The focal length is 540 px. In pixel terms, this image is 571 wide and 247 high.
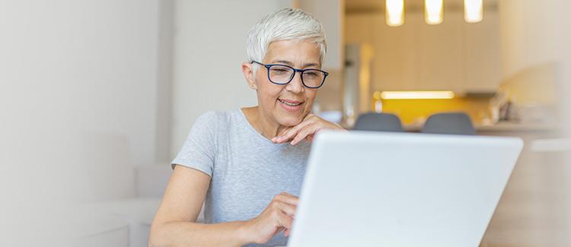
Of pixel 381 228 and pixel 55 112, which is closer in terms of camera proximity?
pixel 381 228

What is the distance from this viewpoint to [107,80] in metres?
2.43

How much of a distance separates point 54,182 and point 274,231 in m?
1.19

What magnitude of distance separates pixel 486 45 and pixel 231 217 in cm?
641

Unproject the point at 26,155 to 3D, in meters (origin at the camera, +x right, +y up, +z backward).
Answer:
(-0.76, -0.09, -1.59)

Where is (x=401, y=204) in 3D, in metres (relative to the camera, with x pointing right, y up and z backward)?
(0.14, -0.10, -0.64)

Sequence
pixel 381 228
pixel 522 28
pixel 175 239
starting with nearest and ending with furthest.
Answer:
pixel 381 228 < pixel 175 239 < pixel 522 28

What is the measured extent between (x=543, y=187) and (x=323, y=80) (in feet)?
9.34

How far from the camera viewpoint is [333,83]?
520 cm

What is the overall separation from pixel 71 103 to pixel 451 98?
617 cm

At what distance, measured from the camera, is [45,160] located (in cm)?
170

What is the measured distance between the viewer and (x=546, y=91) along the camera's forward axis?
4.09m

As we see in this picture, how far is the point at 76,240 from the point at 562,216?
8.09 ft

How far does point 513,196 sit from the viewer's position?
12.6ft

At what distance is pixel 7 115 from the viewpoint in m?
1.50

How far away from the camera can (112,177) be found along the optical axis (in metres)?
2.51

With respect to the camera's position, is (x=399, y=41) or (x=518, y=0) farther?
(x=399, y=41)

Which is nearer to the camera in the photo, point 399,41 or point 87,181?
point 87,181

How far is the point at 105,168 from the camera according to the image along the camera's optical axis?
2398 mm

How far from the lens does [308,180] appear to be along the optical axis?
1.82ft

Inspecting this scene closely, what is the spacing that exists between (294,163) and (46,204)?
2.75 feet

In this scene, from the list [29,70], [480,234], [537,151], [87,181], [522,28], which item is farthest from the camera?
[522,28]

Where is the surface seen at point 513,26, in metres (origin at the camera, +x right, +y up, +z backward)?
(2.19, 0.94, -5.21)
